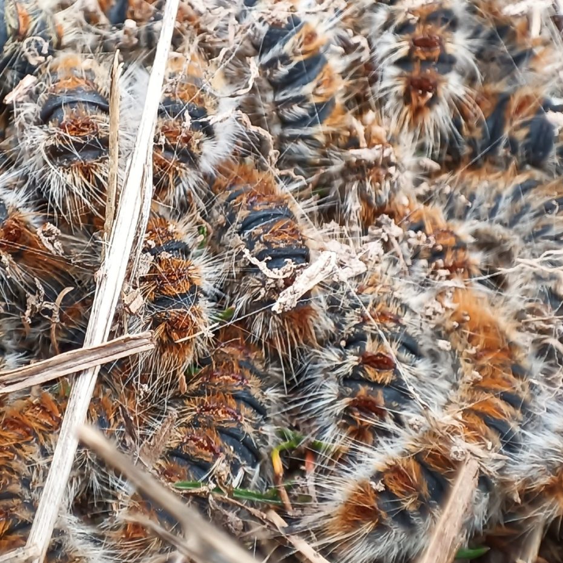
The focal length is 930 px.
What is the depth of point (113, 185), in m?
0.055
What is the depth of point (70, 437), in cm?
5.1
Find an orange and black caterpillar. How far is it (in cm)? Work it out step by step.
Pixel: (209, 441)
Edges: (136, 560), (261, 352)
Size in the image = √((261 - 136)² + (560 - 352)²) = 243 px
Physical size ≈ 1.5 cm
Distance from the camera = focal length × physical size / size in the image = 930 × 1.5 / 243 = 5.7 cm
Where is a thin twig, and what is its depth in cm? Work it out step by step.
Pixel: (112, 148)
Edges: (107, 238), (118, 49)
Size in the image = √((118 - 107)² + (238 - 49)²) = 189 px
Physical size ≈ 1.1 cm
Distance from the camera = focal length × physical size / size in the image = 930 × 1.1 / 189 = 5.4 cm
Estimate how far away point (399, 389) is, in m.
0.057
